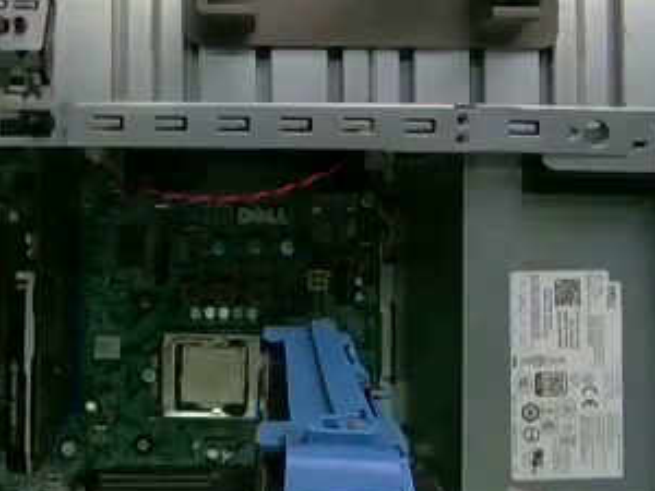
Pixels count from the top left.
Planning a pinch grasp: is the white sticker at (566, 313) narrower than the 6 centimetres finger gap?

yes

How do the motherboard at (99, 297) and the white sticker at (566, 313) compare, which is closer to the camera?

white sticker

